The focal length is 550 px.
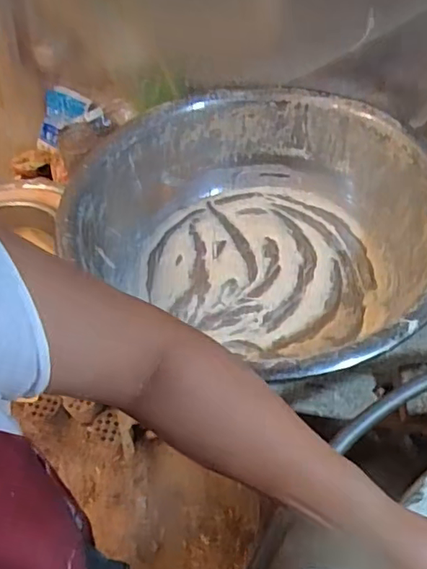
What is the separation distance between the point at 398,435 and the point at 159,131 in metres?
0.654

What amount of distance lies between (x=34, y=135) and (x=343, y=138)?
68.0 cm

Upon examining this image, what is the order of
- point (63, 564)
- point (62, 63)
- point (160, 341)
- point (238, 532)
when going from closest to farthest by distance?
point (63, 564) → point (160, 341) → point (62, 63) → point (238, 532)

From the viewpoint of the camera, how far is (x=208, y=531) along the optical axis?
1.319 meters

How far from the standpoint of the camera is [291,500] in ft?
1.275

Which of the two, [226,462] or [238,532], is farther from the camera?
[238,532]

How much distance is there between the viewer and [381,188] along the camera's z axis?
3.234 feet

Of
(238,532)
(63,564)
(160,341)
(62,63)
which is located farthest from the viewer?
(238,532)

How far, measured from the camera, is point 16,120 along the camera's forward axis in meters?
1.246

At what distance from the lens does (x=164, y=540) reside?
130.5cm

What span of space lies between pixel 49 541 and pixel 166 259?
2.493 feet

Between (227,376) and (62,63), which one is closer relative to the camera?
(227,376)

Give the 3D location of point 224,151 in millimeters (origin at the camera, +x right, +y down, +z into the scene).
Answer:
(22, -258, 1094)

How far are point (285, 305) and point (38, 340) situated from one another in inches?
26.62

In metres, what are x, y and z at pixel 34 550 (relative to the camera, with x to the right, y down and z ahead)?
(-0.092, 0.138, 0.282)

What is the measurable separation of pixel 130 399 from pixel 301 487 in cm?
13.4

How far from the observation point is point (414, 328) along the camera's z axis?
0.693m

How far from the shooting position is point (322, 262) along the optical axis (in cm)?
100.5

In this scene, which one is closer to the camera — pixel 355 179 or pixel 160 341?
pixel 160 341

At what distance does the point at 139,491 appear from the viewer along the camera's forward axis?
1378 millimetres

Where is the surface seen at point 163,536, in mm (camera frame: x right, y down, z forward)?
(-121, 609, 1313)

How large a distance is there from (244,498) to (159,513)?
21.5 centimetres

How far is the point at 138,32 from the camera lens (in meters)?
1.073
